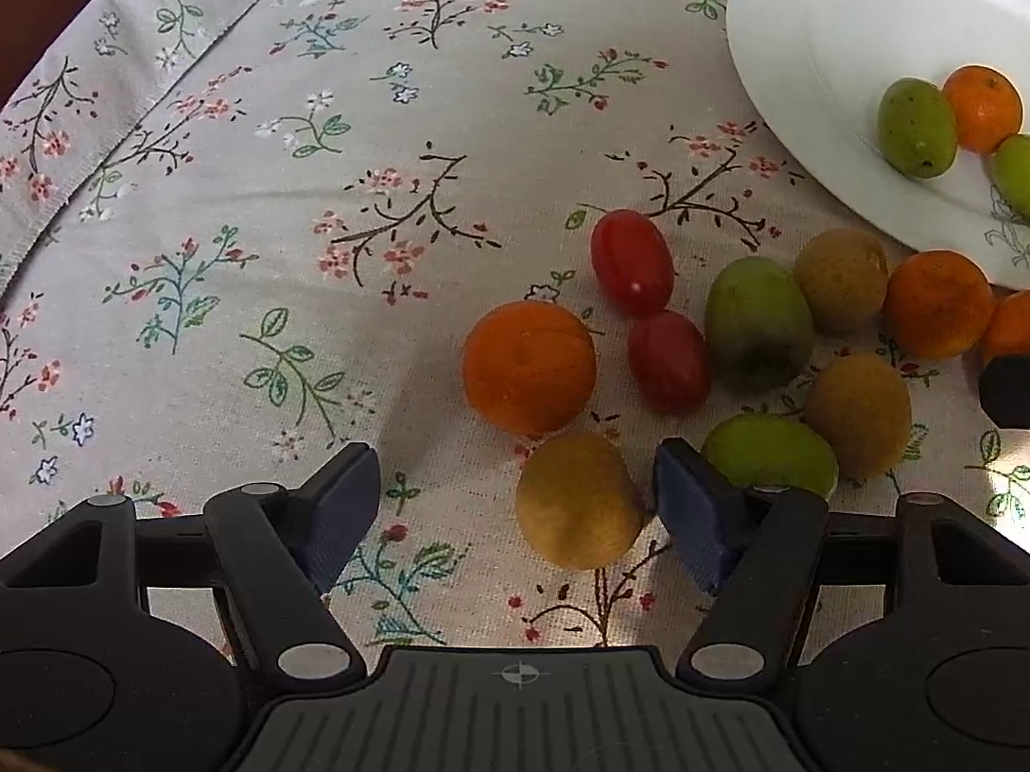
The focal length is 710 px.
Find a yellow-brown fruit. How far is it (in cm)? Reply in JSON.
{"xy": [577, 497], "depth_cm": 14.2}
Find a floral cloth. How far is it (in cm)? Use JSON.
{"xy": [361, 104], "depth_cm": 24.2}
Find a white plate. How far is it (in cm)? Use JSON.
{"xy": [840, 6], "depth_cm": 25.2}
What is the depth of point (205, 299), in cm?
20.0
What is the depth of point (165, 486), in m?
0.168
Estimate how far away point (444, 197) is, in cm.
21.4
